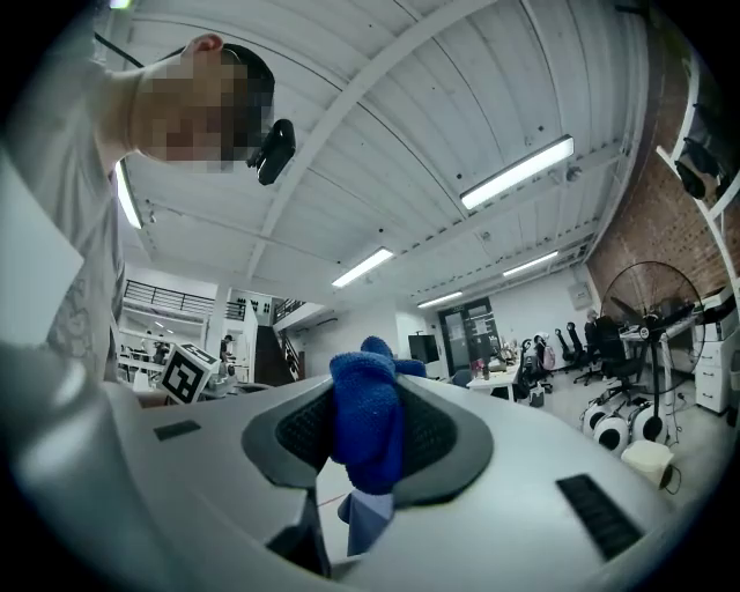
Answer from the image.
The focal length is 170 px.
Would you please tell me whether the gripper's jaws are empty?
No, the gripper is holding a piece of blue fabric.
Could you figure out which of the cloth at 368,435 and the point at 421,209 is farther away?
point at 421,209
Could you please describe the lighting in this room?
Bright, from overhead strip lights.
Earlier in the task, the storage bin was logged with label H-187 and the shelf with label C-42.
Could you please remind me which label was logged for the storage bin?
The storage bin was logged with label H-187.
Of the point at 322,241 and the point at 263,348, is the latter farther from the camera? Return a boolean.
true
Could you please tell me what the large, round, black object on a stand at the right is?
It is a standing fan.
